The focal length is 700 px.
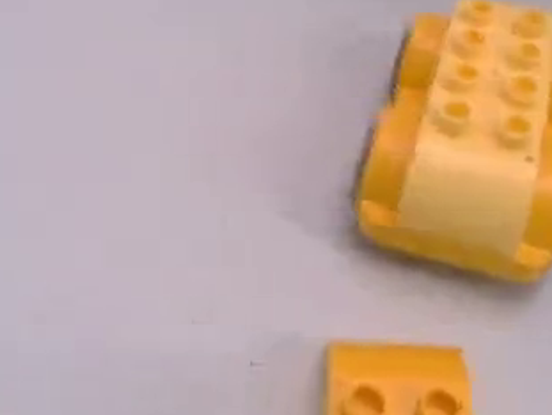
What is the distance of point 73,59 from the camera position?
0.251m

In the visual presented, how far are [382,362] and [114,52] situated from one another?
0.512 ft

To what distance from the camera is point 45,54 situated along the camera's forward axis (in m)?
0.253

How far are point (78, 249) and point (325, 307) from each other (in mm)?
72

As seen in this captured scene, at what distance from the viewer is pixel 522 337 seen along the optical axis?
0.185 metres

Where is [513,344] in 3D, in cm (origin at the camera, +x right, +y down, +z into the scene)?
(6.3, 3.7, 18.4)

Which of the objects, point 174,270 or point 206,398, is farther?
point 174,270

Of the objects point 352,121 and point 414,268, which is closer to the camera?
point 414,268

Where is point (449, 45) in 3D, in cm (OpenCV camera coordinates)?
(5.1, -4.8, 20.0)

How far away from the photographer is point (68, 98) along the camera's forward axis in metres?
0.239

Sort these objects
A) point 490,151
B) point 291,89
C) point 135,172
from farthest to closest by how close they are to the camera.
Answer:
point 291,89 > point 135,172 > point 490,151

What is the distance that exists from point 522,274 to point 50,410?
0.403ft

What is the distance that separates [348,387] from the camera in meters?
0.154

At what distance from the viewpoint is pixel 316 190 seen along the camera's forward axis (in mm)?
215

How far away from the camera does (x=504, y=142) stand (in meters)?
0.174

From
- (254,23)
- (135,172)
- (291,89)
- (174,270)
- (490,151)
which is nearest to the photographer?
(490,151)

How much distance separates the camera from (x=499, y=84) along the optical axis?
190 millimetres

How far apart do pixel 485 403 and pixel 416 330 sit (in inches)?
0.99

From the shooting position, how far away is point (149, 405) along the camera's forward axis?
174mm

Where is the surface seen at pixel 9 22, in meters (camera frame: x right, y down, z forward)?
(-0.101, -0.071, 0.264)

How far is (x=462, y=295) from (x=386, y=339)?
0.027 meters

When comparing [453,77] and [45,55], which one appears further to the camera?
[45,55]

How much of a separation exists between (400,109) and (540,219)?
0.050 m
